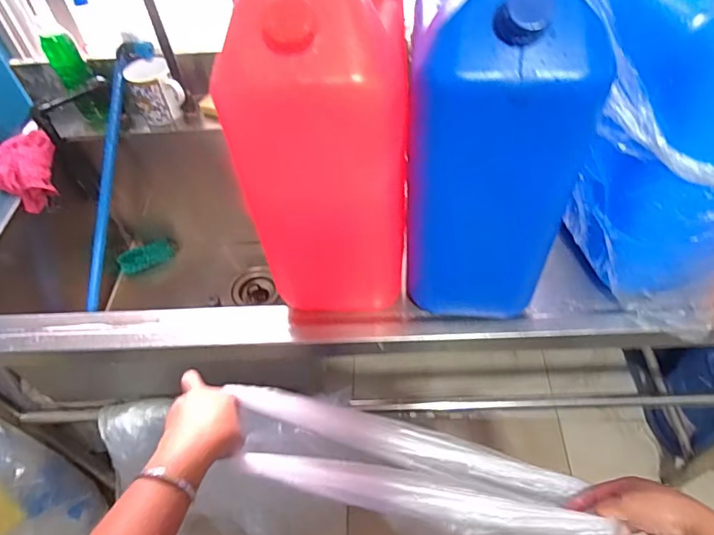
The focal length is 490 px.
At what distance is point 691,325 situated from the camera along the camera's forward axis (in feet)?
2.027

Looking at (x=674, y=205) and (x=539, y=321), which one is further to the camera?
(x=539, y=321)

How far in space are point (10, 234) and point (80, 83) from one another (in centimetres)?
31.2

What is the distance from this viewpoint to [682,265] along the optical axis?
555 millimetres

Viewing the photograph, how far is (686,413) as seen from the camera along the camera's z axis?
4.126 feet

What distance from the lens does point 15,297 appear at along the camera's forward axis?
2.937 ft

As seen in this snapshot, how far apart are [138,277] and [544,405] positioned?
3.861ft

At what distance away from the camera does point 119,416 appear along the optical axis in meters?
0.912

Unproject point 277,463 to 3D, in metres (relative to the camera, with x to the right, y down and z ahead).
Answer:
(-0.083, 0.202, 0.520)

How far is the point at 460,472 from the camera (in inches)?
22.78

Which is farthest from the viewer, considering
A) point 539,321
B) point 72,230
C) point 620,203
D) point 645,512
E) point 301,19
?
point 72,230

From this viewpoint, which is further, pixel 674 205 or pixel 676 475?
pixel 676 475

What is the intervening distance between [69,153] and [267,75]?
2.707ft

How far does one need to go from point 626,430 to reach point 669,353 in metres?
0.248

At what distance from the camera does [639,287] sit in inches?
23.60

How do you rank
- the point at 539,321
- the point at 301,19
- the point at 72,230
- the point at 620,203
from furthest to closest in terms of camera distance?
the point at 72,230 > the point at 539,321 > the point at 620,203 > the point at 301,19

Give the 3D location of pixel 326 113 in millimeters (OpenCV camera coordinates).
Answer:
(-26, -132, 407)

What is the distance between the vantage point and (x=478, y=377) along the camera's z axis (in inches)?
59.53

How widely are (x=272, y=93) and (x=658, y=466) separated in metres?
1.492

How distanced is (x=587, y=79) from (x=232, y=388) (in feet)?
1.529

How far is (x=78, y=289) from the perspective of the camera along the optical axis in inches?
43.55

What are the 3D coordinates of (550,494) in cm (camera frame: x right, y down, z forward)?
(21.9, 25.5, 57.2)
